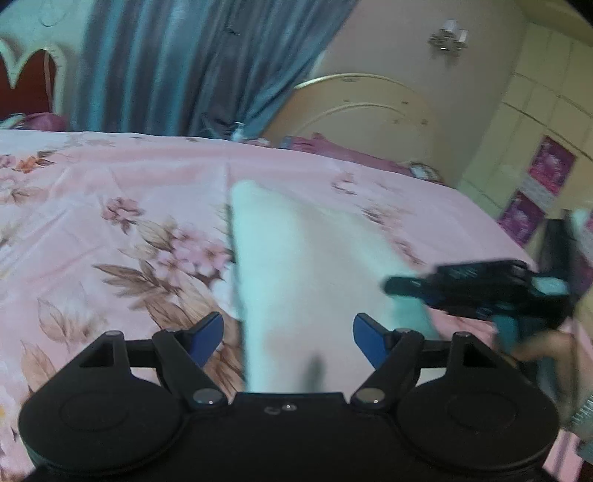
Query: What distance separates the bedsheet at x=111, y=178 from the camera?
Result: Approximately 299 mm.
Query: how far the bedsheet at x=111, y=178 from the spot at x=335, y=185
Result: Around 390 mm.
Query: which is nearer, the spot at x=458, y=95 or the spot at x=297, y=106
Result: Closer: the spot at x=297, y=106
Query: What distance separates the spot at x=420, y=66 from the camera?
Result: That's 1494 mm.
Query: Let me know the depth of the spot at x=443, y=384.
Result: It's about 59 mm away.
Query: Based on this photo, what's the distance between the spot at x=297, y=106 and the spot at x=420, y=66?
Result: I'd say 1014 mm.
